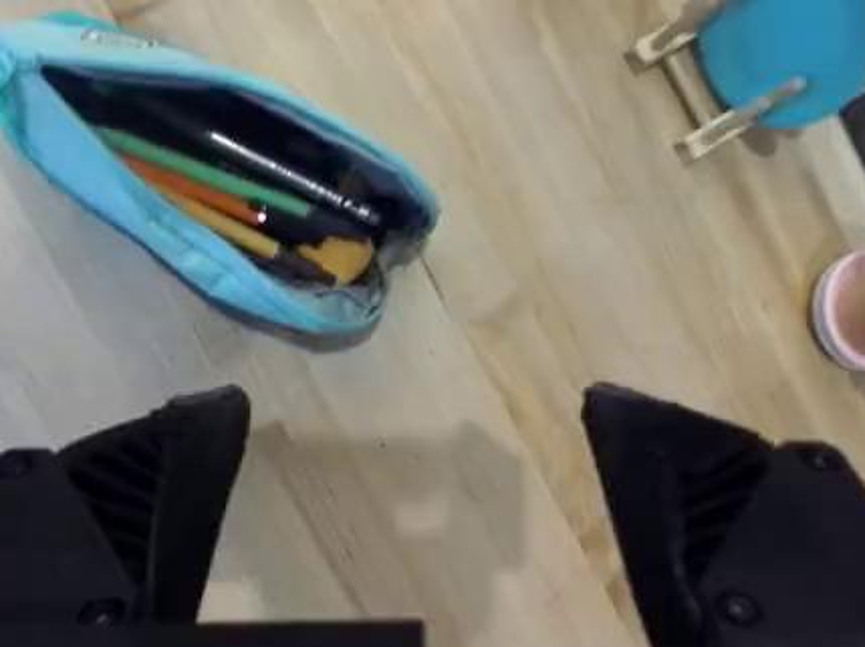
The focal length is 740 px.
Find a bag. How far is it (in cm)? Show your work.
Location: (61, 53)
Edges: (140, 240), (240, 72)
Span in pixels = √((240 - 140)² + (240 - 72)²) = 196 px
Actual span ≈ 9.0 cm
Distance from the camera = focal length × actual span / span in pixels = 740 × 9.0 / 196 = 34.0 cm
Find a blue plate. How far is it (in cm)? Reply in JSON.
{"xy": [773, 41], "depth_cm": 43.4}
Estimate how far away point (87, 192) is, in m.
0.352
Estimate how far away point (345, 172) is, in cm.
40.2
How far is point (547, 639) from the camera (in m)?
0.445
